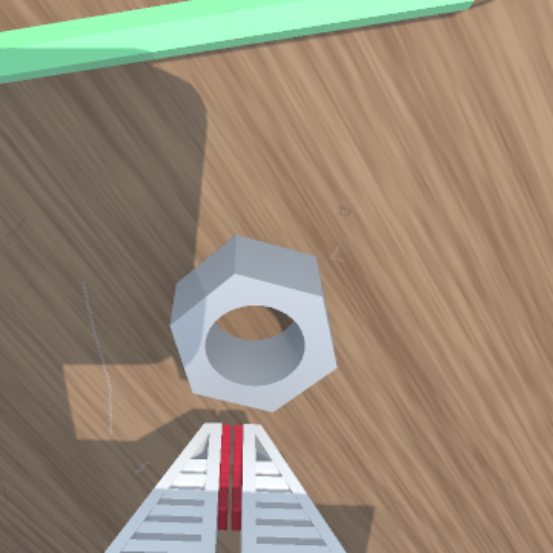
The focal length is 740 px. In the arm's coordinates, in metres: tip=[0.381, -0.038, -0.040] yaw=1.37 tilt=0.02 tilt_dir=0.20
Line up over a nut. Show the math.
Nut: at (252, 360)
Spot straight below the gripper: (233, 391)
Error right in the image ~ 0.003 m
Error up in the image ~ 0.013 m
Image right, in the arm's axes = (cos(yaw), sin(yaw)) = (cos(1.37), sin(1.37)) = (0.199, 0.980)
Image up, in the arm's axes = (-sin(yaw), cos(yaw)) = (-0.980, 0.199)
Move = error right * image right + error up * image up = 0.003 * (0.199, 0.980) + 0.013 * (-0.980, 0.199) = (-0.012, 0.006) m
New position = tip + move = (0.381, -0.038) + (-0.012, 0.006) = (0.369, -0.032) m
Length of the move = sqrt((-0.012)**2 + 0.006**2) = 0.013 m
Lined up already (within 0.02 m)? 0.013 < 0.02, so yes
